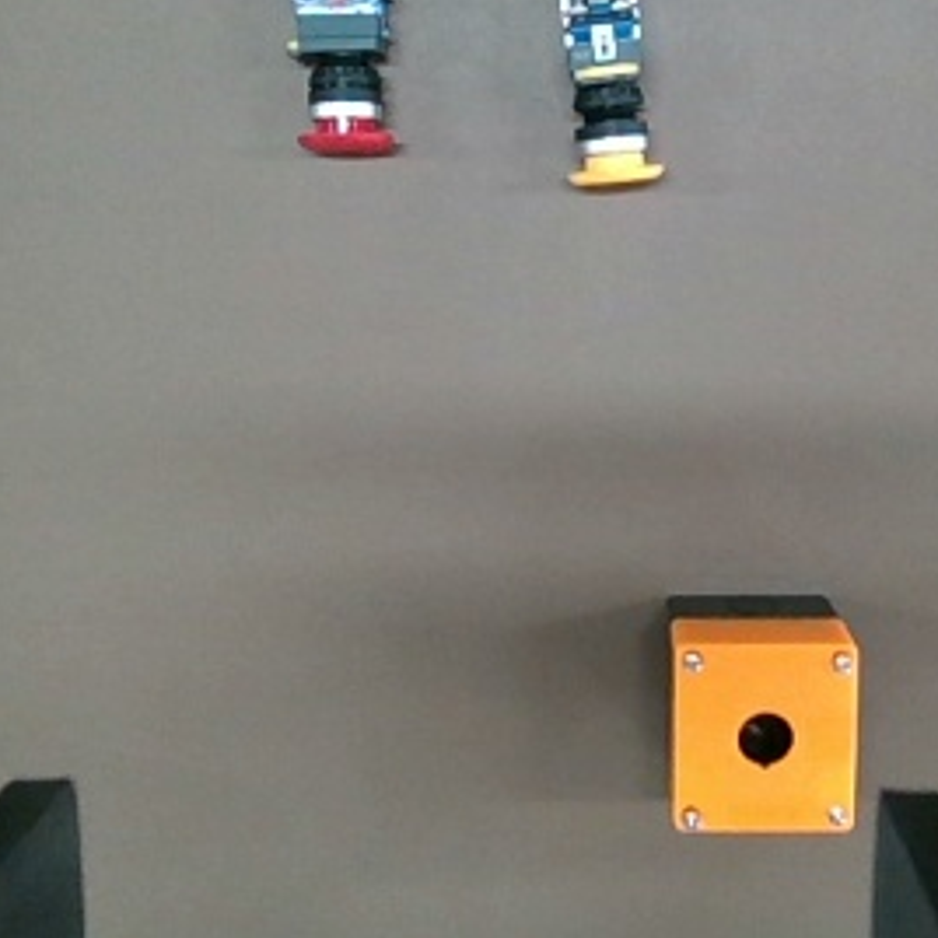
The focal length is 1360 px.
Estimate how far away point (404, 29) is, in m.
0.56
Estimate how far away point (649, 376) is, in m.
0.58
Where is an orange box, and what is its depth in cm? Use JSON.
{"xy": [761, 659], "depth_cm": 53.0}
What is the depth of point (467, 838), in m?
0.61
